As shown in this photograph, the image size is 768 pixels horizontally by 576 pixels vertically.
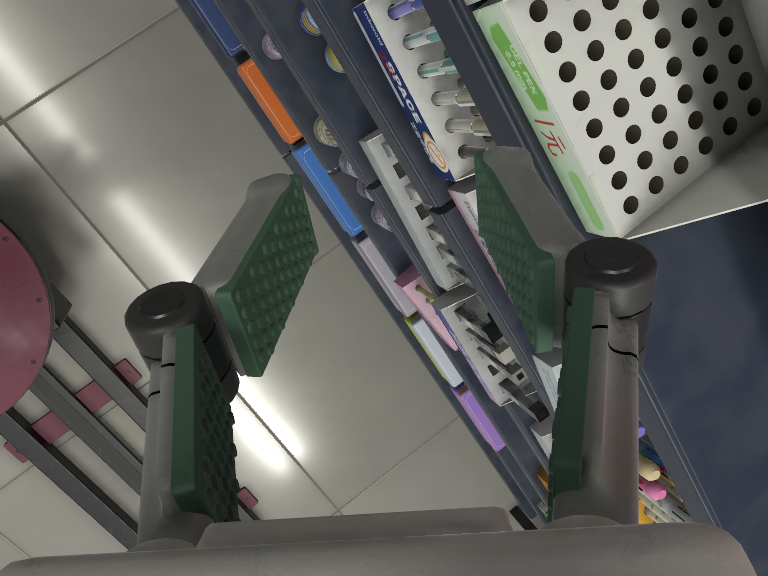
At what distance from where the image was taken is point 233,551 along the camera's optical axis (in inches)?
2.48

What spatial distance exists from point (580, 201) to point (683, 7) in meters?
0.10

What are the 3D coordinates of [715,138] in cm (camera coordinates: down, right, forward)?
(-7.4, 16.3, 30.6)

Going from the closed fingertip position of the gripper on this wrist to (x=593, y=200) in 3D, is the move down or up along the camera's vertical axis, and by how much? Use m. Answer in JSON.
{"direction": "up", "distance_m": 0.026}

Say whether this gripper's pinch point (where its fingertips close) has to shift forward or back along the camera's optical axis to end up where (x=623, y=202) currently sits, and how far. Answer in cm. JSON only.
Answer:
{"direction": "forward", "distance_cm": 14.1}

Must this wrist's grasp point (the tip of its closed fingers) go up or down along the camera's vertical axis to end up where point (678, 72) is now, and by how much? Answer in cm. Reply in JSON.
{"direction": "up", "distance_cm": 8.4}

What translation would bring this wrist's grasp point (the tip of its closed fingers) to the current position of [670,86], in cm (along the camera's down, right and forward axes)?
(-7.8, 13.2, 13.3)

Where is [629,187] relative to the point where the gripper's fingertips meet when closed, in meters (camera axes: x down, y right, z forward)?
(-0.031, 0.116, 0.140)

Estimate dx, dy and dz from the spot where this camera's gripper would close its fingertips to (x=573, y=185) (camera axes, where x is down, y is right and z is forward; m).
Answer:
(-0.034, 0.092, 0.149)

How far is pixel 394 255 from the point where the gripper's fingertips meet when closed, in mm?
789

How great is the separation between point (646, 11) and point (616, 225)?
98mm

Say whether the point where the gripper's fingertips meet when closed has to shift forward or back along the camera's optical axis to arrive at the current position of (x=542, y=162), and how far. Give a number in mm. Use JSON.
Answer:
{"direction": "forward", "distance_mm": 152}

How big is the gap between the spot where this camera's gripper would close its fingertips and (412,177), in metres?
0.37

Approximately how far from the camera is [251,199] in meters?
0.15

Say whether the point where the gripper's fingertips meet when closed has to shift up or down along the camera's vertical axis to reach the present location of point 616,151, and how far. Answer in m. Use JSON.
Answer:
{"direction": "up", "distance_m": 0.047}

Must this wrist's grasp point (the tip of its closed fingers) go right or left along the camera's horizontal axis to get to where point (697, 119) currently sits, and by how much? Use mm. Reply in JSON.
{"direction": "right", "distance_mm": 151}

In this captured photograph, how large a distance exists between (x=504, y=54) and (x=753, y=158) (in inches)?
5.07

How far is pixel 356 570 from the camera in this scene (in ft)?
0.19

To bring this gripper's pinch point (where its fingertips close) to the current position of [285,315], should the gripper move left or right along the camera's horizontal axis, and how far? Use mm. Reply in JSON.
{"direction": "left", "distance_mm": 26}

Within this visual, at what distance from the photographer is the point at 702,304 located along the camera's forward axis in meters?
0.37
